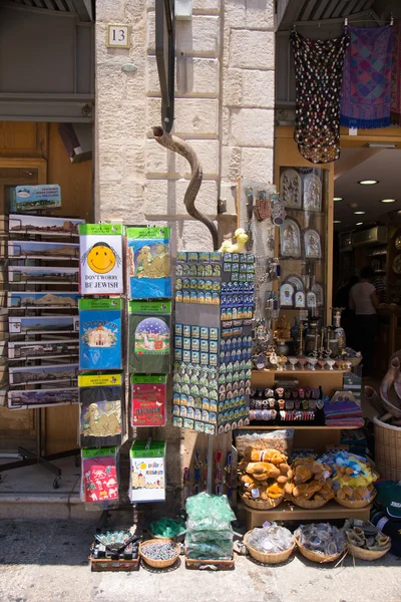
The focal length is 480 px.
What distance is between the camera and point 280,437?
397 centimetres

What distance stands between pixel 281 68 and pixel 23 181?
8.95 ft

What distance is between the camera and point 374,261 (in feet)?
40.4

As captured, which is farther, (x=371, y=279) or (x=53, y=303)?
(x=371, y=279)

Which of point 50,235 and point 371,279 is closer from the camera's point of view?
point 50,235

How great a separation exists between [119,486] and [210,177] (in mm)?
2587

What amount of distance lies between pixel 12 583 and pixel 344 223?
35.9ft

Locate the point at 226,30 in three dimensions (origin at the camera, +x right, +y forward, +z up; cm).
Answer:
(21, 400, 225)

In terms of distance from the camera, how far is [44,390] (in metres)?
4.09

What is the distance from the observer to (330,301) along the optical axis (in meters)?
5.14

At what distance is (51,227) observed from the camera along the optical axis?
406cm

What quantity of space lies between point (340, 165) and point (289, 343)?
9.93 ft

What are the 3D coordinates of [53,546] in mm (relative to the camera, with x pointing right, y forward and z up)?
(-1075, 3523, -1794)

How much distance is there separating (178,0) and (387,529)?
171 inches

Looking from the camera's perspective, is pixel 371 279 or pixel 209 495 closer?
pixel 209 495

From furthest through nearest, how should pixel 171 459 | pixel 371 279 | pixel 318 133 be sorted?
pixel 371 279, pixel 318 133, pixel 171 459

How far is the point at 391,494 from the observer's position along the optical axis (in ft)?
12.4

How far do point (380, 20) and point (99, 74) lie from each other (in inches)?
110

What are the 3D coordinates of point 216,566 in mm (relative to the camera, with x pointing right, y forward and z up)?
(106, 3271, -1802)

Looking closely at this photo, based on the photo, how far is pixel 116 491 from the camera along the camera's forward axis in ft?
11.0

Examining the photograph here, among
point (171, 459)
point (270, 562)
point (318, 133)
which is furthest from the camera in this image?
point (318, 133)

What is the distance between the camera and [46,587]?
308cm

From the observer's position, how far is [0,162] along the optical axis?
468 centimetres
